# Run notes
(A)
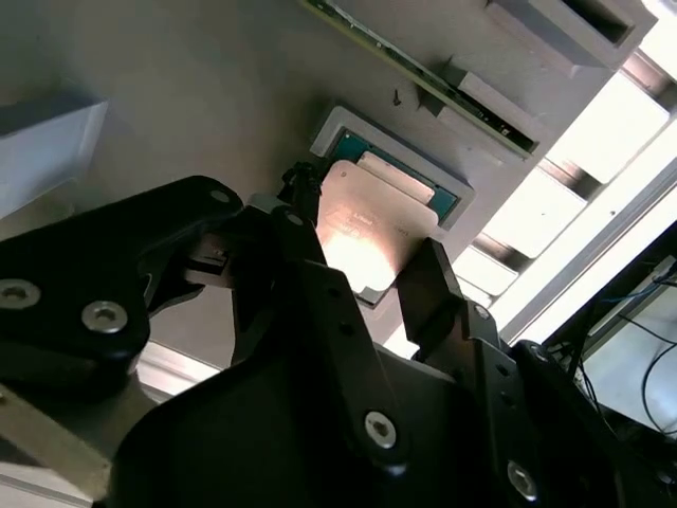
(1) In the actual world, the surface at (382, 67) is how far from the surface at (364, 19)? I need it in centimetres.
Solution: 1.5
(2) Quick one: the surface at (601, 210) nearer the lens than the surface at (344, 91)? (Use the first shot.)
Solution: nope
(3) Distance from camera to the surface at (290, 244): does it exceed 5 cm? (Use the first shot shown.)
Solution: yep
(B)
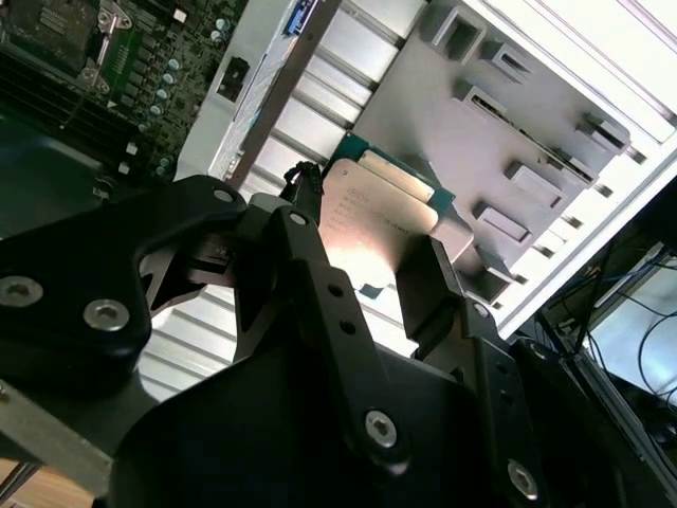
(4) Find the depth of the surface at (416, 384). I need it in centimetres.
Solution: 8.6
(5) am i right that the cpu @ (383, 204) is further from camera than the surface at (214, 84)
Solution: nope
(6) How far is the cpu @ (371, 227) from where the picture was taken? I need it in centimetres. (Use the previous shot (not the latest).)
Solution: 15.1
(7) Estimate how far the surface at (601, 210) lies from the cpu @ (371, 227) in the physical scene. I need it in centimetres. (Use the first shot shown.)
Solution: 9.7
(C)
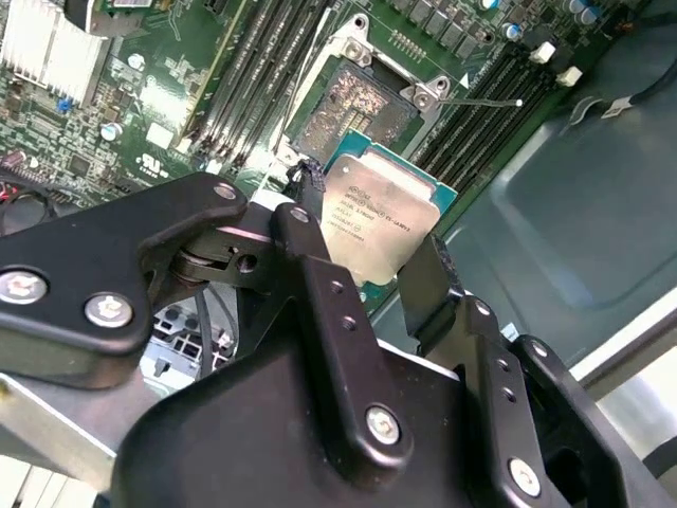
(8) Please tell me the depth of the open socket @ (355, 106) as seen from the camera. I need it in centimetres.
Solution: 24.0
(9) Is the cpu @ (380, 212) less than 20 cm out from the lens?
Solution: yep
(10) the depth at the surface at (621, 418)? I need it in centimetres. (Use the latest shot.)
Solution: 30.3
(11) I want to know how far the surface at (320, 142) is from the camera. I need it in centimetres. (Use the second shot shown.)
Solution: 38.2
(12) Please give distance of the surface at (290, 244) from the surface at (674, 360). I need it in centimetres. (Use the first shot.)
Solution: 143.2
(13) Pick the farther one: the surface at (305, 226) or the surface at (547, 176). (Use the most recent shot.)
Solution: surface at (547, 176)
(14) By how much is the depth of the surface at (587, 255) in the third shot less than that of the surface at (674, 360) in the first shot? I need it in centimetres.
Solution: 96.9
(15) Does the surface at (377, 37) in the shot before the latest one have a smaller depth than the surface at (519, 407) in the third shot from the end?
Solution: nope
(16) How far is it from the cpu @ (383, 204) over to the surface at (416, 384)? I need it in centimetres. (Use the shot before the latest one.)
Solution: 7.6
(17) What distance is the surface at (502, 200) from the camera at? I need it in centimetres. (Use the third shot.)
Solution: 24.8
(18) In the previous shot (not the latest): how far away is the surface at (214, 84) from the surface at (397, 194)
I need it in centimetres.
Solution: 11.2
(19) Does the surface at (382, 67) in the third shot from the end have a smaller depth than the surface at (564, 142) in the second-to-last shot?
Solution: yep
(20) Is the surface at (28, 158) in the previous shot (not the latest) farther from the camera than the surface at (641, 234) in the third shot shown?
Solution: yep
